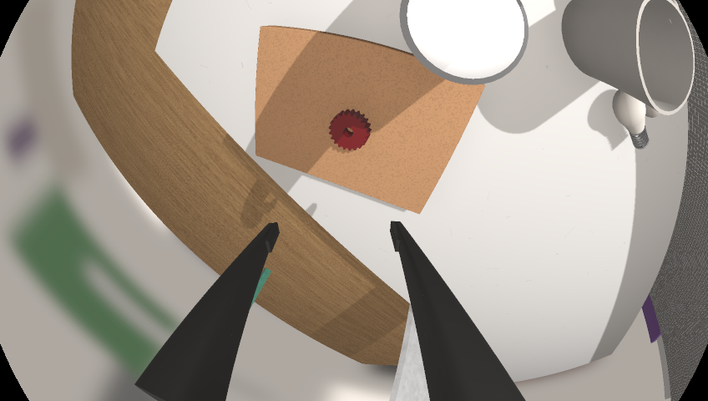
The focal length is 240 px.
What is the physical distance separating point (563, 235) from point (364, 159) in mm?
322

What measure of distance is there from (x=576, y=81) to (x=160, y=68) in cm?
237.4

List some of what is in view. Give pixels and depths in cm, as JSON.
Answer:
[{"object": "box", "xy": [369, 85], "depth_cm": 20.3}, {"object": "can", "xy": [466, 37], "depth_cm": 8.4}, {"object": "gear", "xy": [347, 135], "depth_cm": 23.1}]

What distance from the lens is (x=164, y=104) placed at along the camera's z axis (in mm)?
1525

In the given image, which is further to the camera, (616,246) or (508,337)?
(508,337)

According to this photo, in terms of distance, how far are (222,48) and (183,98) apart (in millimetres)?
1808

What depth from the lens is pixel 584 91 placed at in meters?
0.146

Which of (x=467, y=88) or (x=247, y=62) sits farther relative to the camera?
(x=247, y=62)

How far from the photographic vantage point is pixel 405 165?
247 mm

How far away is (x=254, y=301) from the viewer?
7.807 feet

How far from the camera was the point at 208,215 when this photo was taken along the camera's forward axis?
237.1 cm

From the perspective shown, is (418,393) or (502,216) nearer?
(502,216)

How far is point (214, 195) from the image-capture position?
2078 mm

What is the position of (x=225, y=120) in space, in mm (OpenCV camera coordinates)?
(-190, -118, 304)

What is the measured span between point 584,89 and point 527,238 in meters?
0.223

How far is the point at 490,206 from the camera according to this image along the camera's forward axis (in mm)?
274

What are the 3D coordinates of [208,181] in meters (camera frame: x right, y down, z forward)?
(-1.397, -0.180, 1.980)

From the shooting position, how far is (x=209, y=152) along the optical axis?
1.725 metres
